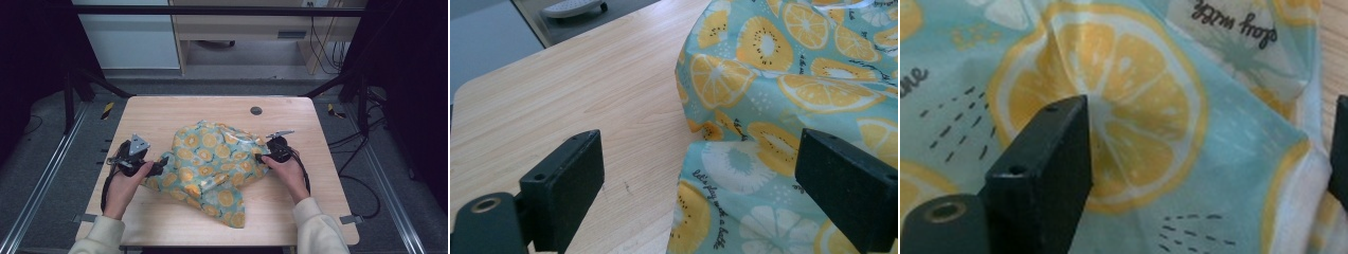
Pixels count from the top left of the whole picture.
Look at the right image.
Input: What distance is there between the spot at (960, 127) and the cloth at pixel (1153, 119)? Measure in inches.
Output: Roughly 1.8 in.
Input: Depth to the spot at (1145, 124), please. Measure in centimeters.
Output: Roughly 10.1 cm.
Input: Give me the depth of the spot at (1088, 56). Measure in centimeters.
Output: Roughly 11.0 cm.
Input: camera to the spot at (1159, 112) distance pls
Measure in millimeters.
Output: Roughly 100 mm.
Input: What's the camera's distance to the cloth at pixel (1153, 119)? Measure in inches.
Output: Roughly 4.0 in.
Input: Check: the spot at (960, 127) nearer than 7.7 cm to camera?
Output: No.
